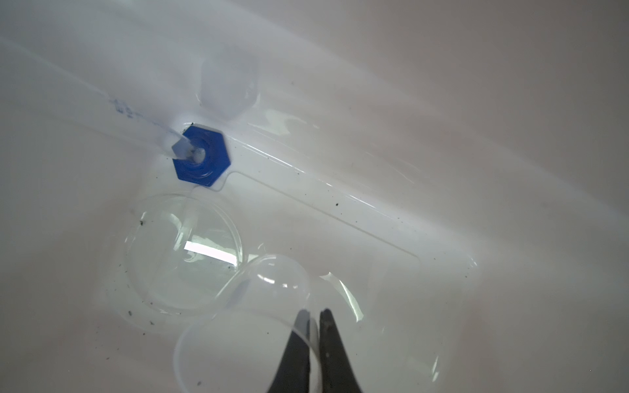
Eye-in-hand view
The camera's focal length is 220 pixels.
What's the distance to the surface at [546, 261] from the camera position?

In this image, the depth of the surface at [546, 261] is roughly 20.0cm.

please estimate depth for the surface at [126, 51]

Seen from the camera, the surface at [126, 51] lies at a depth of 16.7cm.

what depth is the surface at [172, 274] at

The photo places the surface at [172, 274] at a depth of 17.0cm.

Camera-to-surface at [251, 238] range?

The camera sees the surface at [251, 238] at a depth of 17.5cm.

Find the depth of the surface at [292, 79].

The surface at [292, 79] is at a depth of 17.8cm.

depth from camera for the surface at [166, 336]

The photo places the surface at [166, 336] at a depth of 17.0cm.

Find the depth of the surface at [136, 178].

In camera coordinates, the surface at [136, 178] has a depth of 16.8cm.

